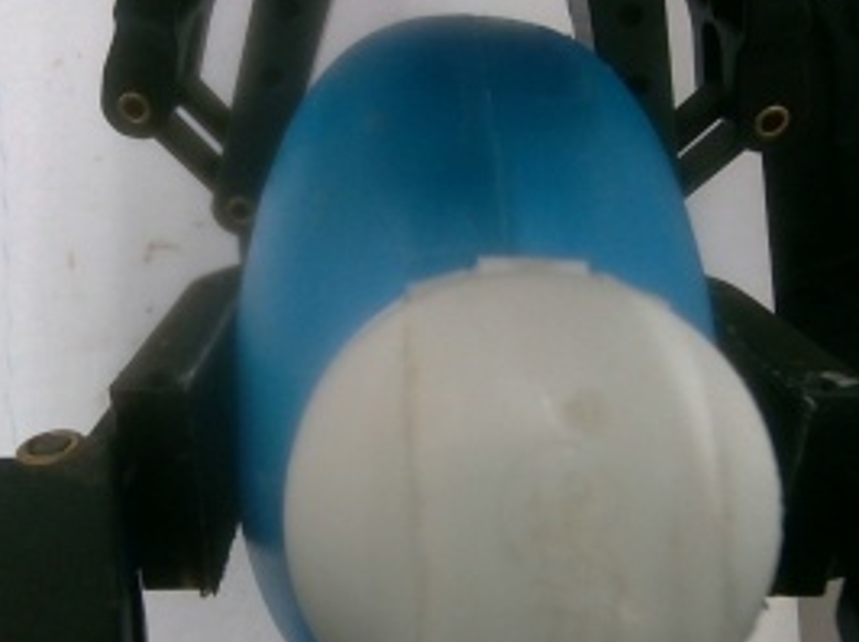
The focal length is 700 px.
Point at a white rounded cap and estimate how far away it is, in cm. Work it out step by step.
Position in the image: (531, 514)
Edges: (292, 469), (773, 469)
Apparent size = 773 − 292 = 481 px
Actual size ≈ 4.1 cm
Depth = focal length × actual size / apparent size = 700 × 4.1 / 481 = 6.0 cm
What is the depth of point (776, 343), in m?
0.082
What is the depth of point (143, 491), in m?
0.074
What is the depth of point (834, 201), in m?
0.393
